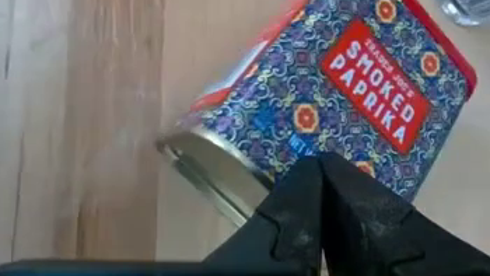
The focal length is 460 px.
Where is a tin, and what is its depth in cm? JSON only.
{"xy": [350, 81], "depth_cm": 11.8}
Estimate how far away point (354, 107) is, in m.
0.12
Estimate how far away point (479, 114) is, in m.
0.22
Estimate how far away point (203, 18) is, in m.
0.15
